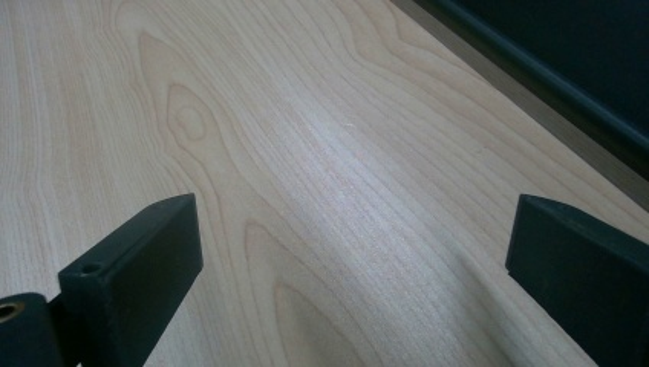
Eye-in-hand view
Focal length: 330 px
Can you tell if pixel (568, 198) is more than 6 cm away from the camera? Yes.
Work out how far pixel (161, 97) is from the camera's viewpoint. That's 21.3 cm.
Say how far pixel (505, 246) is from pixel (568, 198). I'd say 3.7 cm.
Length of the straight line joining pixel (547, 74) and pixel (161, 97)? Around 22.3 cm, point to point.
In this picture, how far from the camera is pixel (547, 74)? I'd estimate 17.0 cm.
Estimate how far pixel (273, 262) lies from pixel (271, 66) in the physical scene. About 12.7 cm.
Tell me the distance from the viewpoint to pixel (273, 262). Roughly 14.8 cm.
